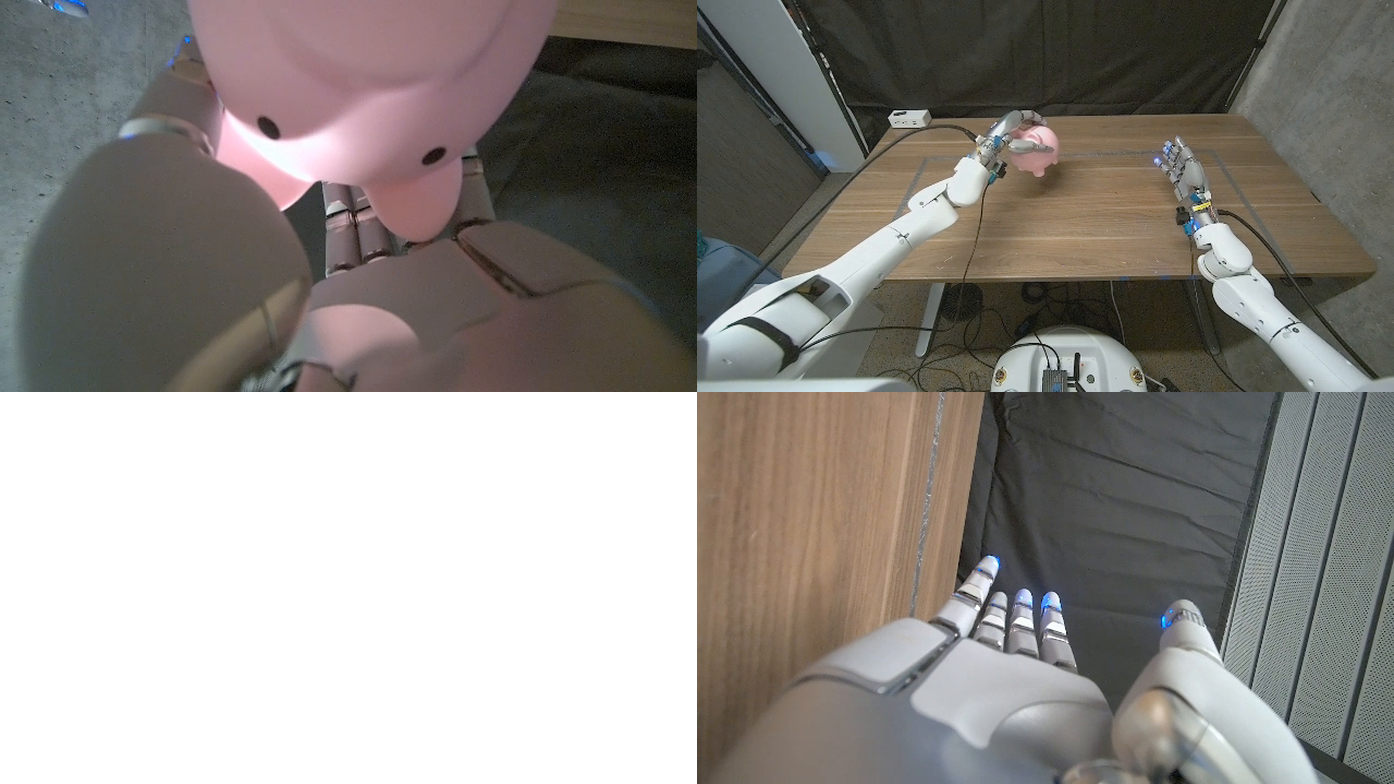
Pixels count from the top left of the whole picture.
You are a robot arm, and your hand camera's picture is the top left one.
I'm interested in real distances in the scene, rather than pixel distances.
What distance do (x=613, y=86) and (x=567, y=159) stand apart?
0.346ft

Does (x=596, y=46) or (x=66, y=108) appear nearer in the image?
(x=596, y=46)

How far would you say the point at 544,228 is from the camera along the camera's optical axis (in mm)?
416

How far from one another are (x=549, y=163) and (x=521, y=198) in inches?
2.58

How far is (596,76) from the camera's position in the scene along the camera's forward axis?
367mm

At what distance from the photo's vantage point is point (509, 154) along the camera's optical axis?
0.43m

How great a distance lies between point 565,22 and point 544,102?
104mm

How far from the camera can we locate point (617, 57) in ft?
1.16

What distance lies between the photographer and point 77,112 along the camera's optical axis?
0.64 m

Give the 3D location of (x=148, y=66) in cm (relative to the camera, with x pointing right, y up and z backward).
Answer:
(-57.9, 37.0, -72.1)

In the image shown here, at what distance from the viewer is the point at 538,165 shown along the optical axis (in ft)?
1.35

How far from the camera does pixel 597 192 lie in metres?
0.38

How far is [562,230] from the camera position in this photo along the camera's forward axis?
15.91 inches

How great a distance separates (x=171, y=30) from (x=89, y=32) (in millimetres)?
193

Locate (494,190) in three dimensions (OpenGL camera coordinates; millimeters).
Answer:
(281, 21, -452)

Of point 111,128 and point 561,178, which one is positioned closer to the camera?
point 561,178

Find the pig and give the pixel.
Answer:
(370, 98)

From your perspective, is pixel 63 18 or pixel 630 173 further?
pixel 63 18
